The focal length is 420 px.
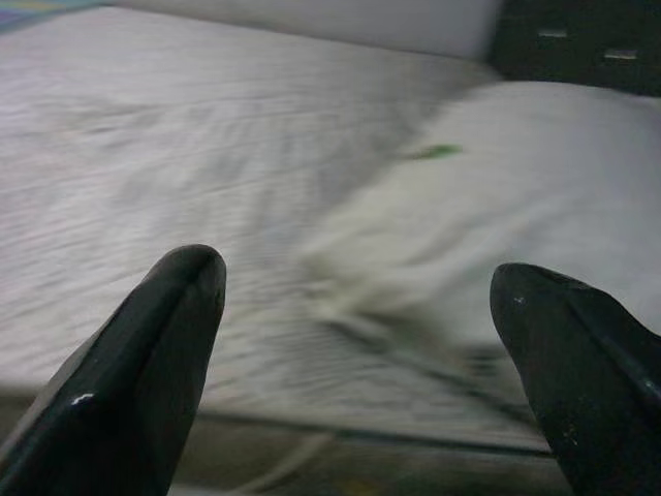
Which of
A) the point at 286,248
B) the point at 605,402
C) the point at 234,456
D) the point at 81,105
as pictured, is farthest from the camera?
the point at 81,105

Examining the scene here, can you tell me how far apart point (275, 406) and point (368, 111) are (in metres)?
0.70

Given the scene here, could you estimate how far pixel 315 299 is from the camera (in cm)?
40.1

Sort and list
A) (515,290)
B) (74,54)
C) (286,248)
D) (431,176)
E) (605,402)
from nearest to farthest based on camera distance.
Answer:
(605,402)
(515,290)
(431,176)
(286,248)
(74,54)

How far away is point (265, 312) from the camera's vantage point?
1.240ft

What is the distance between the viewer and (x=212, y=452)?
297 millimetres

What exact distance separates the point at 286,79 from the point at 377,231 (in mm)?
756

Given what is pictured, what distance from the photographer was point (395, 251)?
317 millimetres

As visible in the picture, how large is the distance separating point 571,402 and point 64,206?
519 millimetres

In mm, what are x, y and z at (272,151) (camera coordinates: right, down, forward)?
(-96, -149, 653)

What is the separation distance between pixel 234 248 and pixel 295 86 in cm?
61.2

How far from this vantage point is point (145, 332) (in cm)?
6.5

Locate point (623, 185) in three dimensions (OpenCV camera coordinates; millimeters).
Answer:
(215, -47, 315)

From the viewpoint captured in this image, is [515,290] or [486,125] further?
[486,125]

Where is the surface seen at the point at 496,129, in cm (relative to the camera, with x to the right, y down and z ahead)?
(15.2, -11.2, 39.9)

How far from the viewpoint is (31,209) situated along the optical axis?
1.478ft

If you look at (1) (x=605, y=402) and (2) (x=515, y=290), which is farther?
(2) (x=515, y=290)

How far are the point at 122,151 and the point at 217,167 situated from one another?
134mm

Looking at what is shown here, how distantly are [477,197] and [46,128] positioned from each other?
613 mm

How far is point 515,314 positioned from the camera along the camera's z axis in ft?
0.30

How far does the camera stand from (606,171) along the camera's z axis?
0.33m

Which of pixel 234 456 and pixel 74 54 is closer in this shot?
pixel 234 456

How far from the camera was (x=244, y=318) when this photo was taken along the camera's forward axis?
0.37 metres
